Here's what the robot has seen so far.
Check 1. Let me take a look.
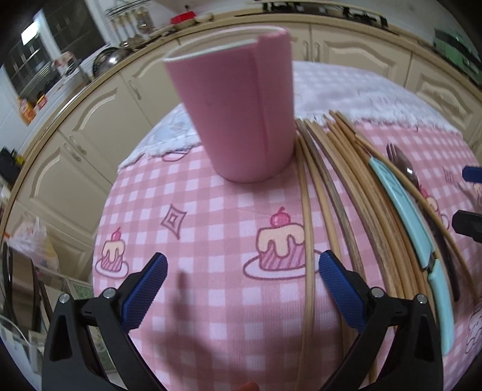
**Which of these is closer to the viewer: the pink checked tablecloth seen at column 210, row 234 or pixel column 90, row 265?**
Looking at the pink checked tablecloth seen at column 210, row 234 and pixel column 90, row 265, what sits nearer the lens is the pink checked tablecloth seen at column 210, row 234.

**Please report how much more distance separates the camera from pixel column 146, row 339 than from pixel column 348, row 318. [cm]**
The range offset of pixel column 146, row 339 beyond pixel column 348, row 318 is 3.4 cm.

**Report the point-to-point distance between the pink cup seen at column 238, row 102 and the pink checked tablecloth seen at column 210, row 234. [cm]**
Straight-line distance, the pink cup seen at column 238, row 102 to the pink checked tablecloth seen at column 210, row 234: 9.4 cm.

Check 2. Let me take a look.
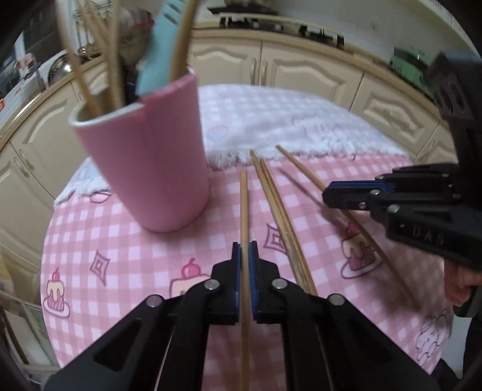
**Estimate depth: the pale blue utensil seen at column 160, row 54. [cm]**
From the viewpoint of this photo, the pale blue utensil seen at column 160, row 54 is 8.4 cm away.

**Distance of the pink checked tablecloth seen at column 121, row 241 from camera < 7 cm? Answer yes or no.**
No

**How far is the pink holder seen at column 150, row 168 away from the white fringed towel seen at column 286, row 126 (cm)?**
The distance from the pink holder seen at column 150, row 168 to the white fringed towel seen at column 286, row 126 is 19.3 cm.

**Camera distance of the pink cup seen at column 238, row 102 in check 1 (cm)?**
The range from the camera to the pink cup seen at column 238, row 102 in check 1 is 8.9 cm.

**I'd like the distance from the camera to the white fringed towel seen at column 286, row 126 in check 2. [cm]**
The white fringed towel seen at column 286, row 126 in check 2 sits 22.7 cm from the camera.

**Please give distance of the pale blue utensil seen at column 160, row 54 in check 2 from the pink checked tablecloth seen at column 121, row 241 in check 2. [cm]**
Going straight from the pale blue utensil seen at column 160, row 54 in check 2 to the pink checked tablecloth seen at column 121, row 241 in check 2 covers 15.1 cm.

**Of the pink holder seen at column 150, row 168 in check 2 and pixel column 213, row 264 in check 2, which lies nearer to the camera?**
Of the pink holder seen at column 150, row 168 in check 2 and pixel column 213, row 264 in check 2, the shallower in depth is the pink holder seen at column 150, row 168 in check 2.

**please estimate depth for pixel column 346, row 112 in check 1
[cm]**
From where the picture was taken, pixel column 346, row 112 in check 1 is about 17.2 cm away.

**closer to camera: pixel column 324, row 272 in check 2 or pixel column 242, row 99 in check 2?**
Of pixel column 324, row 272 in check 2 and pixel column 242, row 99 in check 2, the camera is closer to pixel column 324, row 272 in check 2.

